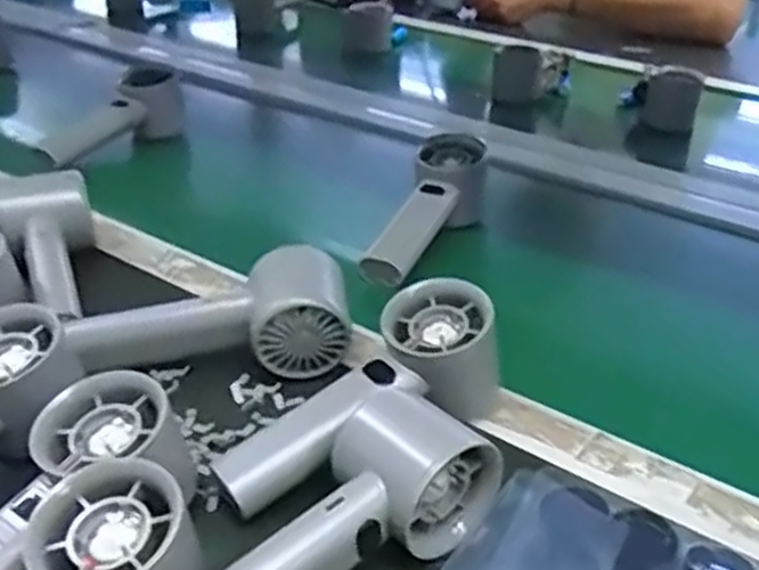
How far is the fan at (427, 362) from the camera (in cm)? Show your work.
Edge pixels: (212, 469), (496, 328)
Physical size ≈ 16.0 cm
Apparent size = sqrt((496 - 212)^2 + (469 - 328)^2) = 317 px
Focal length ≈ 830 px
Distance = focal length * physical size / apparent size = 830 * 16.0 / 317 = 41.9 cm
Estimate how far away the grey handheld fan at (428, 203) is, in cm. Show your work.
Edge pixels: (474, 135), (394, 287)
Physical size ≈ 12.9 cm
Apparent size = sqrt((474 - 394)^2 + (287 - 135)^2) = 172 px
Distance = focal length * physical size / apparent size = 830 * 12.9 / 172 = 62.2 cm
